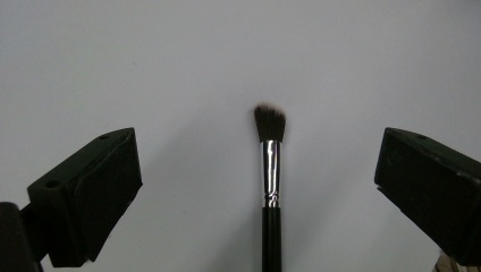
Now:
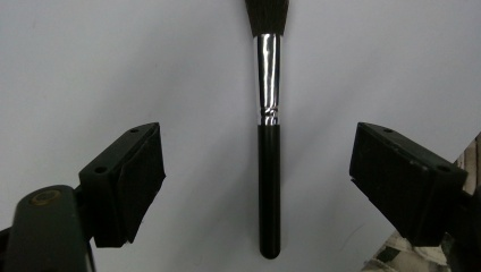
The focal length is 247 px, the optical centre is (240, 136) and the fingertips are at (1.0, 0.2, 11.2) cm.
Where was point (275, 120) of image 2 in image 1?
[276, 203]
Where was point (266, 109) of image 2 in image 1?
[269, 194]
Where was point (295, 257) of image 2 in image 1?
out of view
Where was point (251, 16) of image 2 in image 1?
[259, 128]
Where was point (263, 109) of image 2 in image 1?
[267, 194]
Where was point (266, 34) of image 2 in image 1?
[269, 140]
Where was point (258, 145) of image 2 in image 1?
[262, 225]
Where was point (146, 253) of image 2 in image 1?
out of view
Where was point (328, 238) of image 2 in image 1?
out of view
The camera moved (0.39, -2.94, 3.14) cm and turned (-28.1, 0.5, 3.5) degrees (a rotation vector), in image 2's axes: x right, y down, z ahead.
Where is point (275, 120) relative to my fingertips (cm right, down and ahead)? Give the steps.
In image 1: (276, 203)
Lens distortion: small
With the camera's turn undone = (276, 203) rotated by (28.1, -0.5, -3.5) degrees = (274, 77)
Parallax in y = 77 - 120 = -43 px
Pixels from centre = 77 - 136 = -59 px
Depth = (focal length × move down - pixels from centre × move ahead) / parallax = (247 × (-2.94) - (-59) × 3.14) / (-43) = (-726.18 - (-185.26)) / (-43) = -540.92 / (-43) = 12.6 cm
Right of the camera = (x - centre x) × depth / focal length = (275 - 240) × 12.6 / 247 = 1.8 cm
Down from the camera = (y - centre y) × depth / focal length = (120 - 136) × 12.6 / 247 = -0.8 cm
From the fingertips = (right, down, depth) - fingertips = (1.8, -0.8, 12.6) - (1.0, 0.2, 11.2) = (0.8, -1.0, 1.4) cm
Between the fingers? no
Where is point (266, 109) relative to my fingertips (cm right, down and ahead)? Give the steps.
In image 1: (269, 194)
Lens distortion: small
With the camera's turn undone = (269, 194) rotated by (28.1, -0.5, -3.5) degrees = (267, 69)
Parallax in y = 69 - 109 = -40 px
Pixels from centre = 69 - 136 = -67 px
Depth = (focal length × move down - pixels from centre × move ahead) / parallax = (247 × (-2.94) - (-67) × 3.14) / (-40) = (-726.18 - (-210.38)) / (-40) = -515.8 / (-40) = 12.9 cm
Right of the camera = (x - centre x) × depth / focal length = (266 - 240) × 12.9 / 247 = 1.4 cm
Down from the camera = (y - centre y) × depth / focal length = (109 - 136) × 12.9 / 247 = -1.4 cm
From the fingertips = (right, down, depth) - fingertips = (1.4, -1.4, 12.9) - (1.0, 0.2, 11.2) = (0.4, -1.6, 1.7) cm
Between the fingers? no
